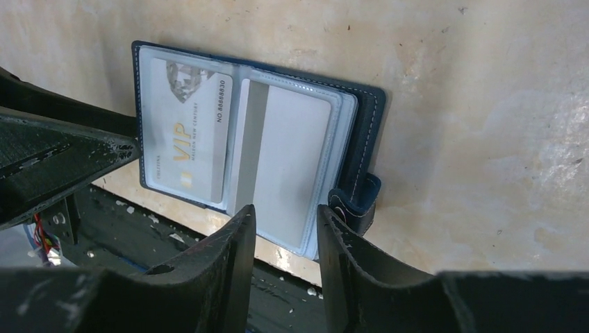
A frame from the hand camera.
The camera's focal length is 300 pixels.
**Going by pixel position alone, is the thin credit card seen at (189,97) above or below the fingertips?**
Above

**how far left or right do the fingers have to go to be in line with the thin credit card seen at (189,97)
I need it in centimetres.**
6.0 cm left

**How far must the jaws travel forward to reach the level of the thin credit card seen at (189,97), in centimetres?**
About 7.0 cm

